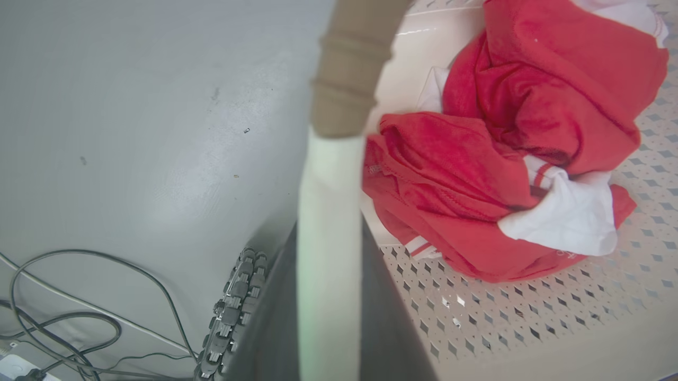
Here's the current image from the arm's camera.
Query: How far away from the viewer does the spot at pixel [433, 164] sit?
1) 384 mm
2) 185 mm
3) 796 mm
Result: 2
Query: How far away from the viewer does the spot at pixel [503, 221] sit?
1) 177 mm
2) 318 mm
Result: 1
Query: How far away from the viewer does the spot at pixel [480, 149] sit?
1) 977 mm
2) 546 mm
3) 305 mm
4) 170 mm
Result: 4
